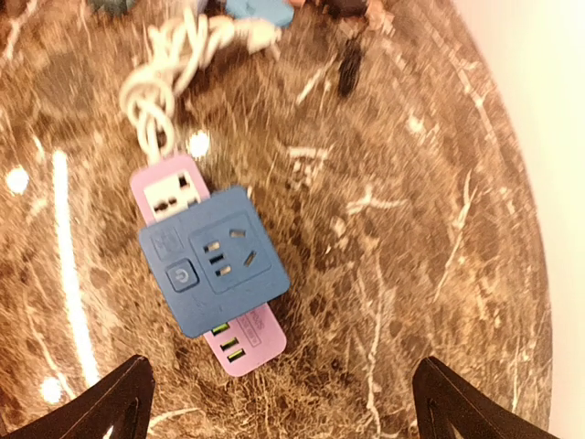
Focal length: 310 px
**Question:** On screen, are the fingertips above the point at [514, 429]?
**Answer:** yes

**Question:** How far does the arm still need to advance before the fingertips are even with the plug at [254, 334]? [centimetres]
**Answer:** 9 centimetres

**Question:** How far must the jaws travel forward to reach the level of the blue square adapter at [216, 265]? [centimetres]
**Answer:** 6 centimetres

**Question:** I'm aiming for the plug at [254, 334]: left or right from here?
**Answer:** left

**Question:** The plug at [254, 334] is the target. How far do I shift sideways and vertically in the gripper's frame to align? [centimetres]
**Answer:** left by 2 centimetres and down by 7 centimetres

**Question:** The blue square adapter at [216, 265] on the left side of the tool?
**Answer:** yes

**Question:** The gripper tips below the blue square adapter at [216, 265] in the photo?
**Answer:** yes

